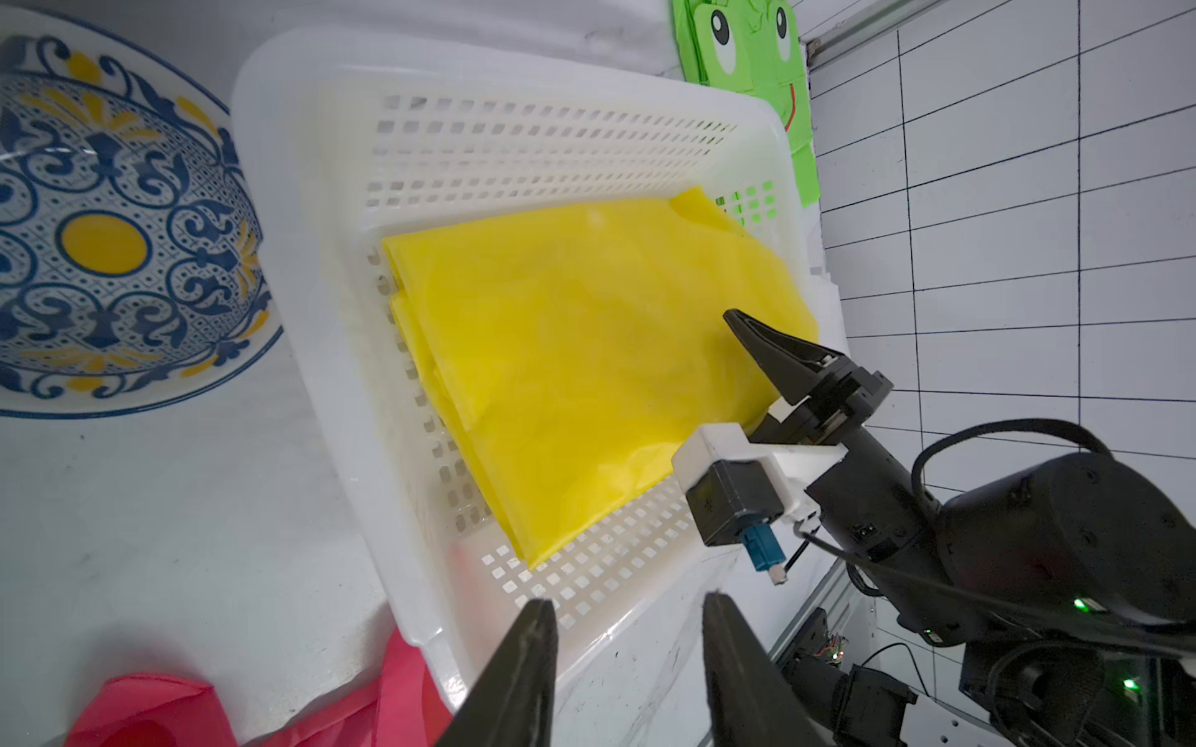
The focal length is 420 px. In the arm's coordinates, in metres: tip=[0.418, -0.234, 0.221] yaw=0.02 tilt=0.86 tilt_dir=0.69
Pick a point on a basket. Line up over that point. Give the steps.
Basket: pixel (549, 147)
Going straight down, the gripper lands at: (382, 474)
Gap right in the image ≈ 0.071 m
Gap up in the image ≈ 0.178 m
Image right, in the arm's axes = (cos(yaw), sin(yaw)) = (cos(0.02), sin(0.02)) = (1.000, 0.020)
Image up, in the arm's axes = (-sin(yaw), cos(yaw)) = (-0.020, 1.000)
Move = gap right × image right + gap up × image up = 0.071 × (1.000, 0.020) + 0.178 × (-0.020, 1.000) = (0.067, 0.179) m
Target = tip + move = (0.418, -0.234) + (0.067, 0.179) = (0.485, -0.055) m
Distance to move = √(0.067² + 0.179²) = 0.191 m
Lined up already (within 0.02 m)? 0.191 ≥ 0.02, so no
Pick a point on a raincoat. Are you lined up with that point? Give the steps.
Raincoat: pixel (583, 362)
Going straight down, the gripper lands at: (382, 474)
Gap right in the image ≈ 0.094 m
Gap up in the image ≈ 0.060 m
Image right, in the arm's axes = (cos(yaw), sin(yaw)) = (cos(0.02), sin(0.02)) = (1.000, 0.020)
Image up, in the arm's axes = (-sin(yaw), cos(yaw)) = (-0.020, 1.000)
Move = gap right × image right + gap up × image up = 0.094 × (1.000, 0.020) + 0.060 × (-0.020, 1.000) = (0.093, 0.062) m
Target = tip + move = (0.418, -0.234) + (0.093, 0.062) = (0.511, -0.172) m
Distance to move = √(0.093² + 0.062²) = 0.112 m
Lined up (within 0.02 m)? 0.112 ≥ 0.02, so no
